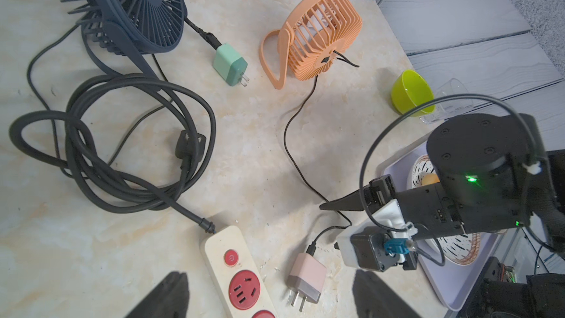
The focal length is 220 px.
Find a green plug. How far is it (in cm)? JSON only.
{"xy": [230, 64], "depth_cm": 32.1}
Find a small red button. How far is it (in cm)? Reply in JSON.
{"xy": [230, 254], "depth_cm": 24.5}
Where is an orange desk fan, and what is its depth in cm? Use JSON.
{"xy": [319, 32], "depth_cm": 32.3}
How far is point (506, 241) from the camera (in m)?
0.51
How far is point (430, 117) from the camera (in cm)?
55.4
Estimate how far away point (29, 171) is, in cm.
21.9
